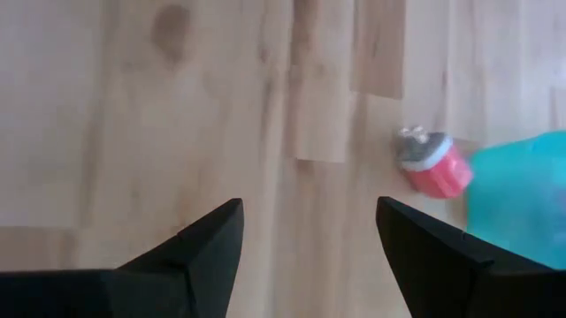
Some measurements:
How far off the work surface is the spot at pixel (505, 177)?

It's 3.0 centimeters up.

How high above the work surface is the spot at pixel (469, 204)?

Its height is 0.0 centimeters.

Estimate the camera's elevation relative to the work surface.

The camera is at 15.4 centimeters.

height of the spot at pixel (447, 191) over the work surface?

It's 2.5 centimeters up.

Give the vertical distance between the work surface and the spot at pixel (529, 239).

It's 4.3 centimeters up.

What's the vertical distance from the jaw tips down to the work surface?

I'd estimate 5.6 centimeters.

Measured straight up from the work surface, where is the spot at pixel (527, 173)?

Its height is 4.4 centimeters.

